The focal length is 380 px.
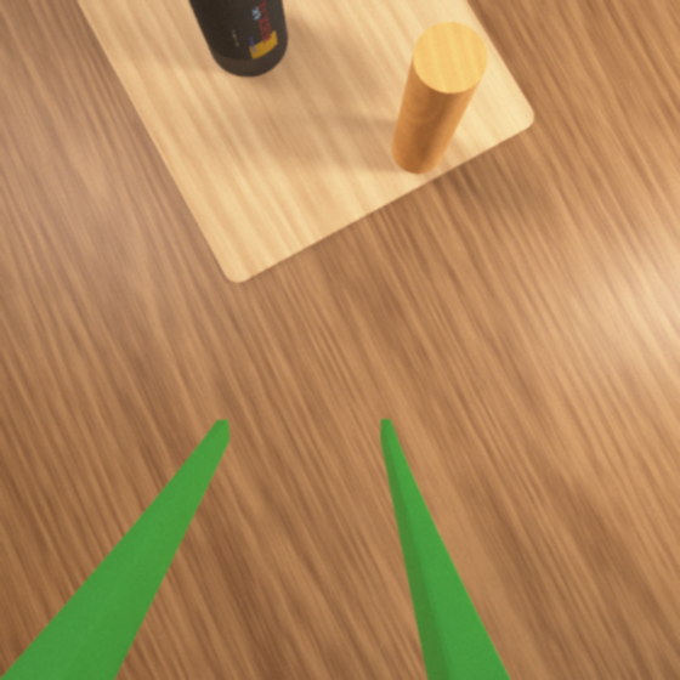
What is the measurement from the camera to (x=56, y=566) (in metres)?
0.244

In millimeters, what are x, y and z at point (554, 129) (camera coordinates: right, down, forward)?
(148, -145, 260)

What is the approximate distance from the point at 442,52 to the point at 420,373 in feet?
0.572

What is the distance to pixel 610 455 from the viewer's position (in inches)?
9.72

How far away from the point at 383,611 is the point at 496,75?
0.366m

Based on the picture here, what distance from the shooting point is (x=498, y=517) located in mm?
245

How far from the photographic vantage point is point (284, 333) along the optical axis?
0.252 metres

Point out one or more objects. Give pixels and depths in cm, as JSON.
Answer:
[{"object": "cylinder", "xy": [437, 94], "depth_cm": 18.1}]

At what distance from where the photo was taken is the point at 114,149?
0.853 feet

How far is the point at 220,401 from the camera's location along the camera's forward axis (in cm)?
25.0

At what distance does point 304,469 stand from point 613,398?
0.210 meters

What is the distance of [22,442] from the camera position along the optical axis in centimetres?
24.8

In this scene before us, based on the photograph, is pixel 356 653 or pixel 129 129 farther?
pixel 129 129

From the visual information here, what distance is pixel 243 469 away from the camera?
247mm

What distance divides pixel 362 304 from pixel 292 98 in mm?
150

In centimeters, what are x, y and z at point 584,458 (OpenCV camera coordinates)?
(16.0, 7.8, 24.7)

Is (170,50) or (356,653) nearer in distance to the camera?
(356,653)

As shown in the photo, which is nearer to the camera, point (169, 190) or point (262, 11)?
point (262, 11)
